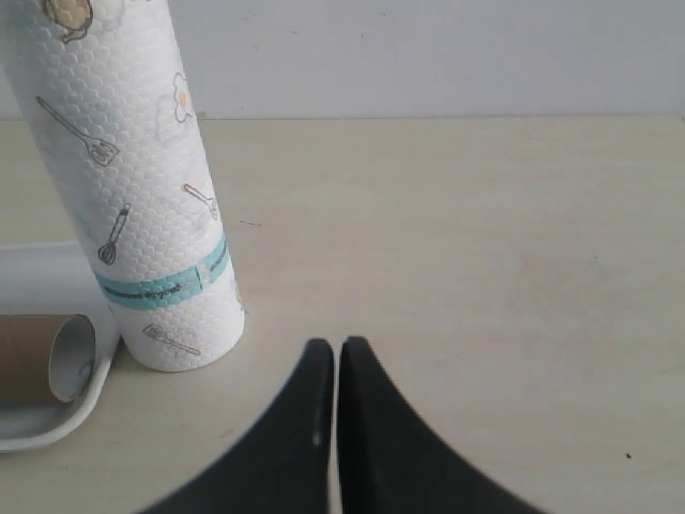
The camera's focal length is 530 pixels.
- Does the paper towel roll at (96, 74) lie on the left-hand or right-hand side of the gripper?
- left
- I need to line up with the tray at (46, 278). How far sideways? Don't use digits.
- twenty-three centimetres left
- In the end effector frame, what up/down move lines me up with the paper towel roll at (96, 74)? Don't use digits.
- six centimetres up
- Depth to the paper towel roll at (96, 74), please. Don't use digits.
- twenty-three centimetres
